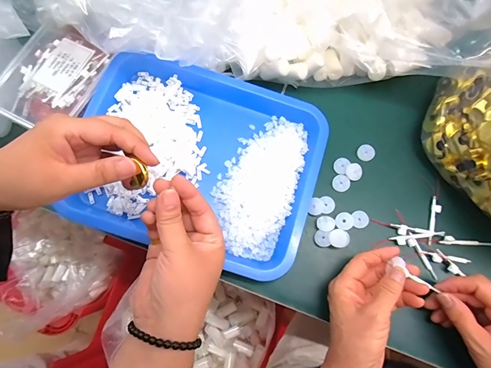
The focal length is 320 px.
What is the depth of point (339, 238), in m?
0.368
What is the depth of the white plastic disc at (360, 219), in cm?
38.3
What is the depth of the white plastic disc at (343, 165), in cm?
40.2
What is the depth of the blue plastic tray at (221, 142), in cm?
39.0
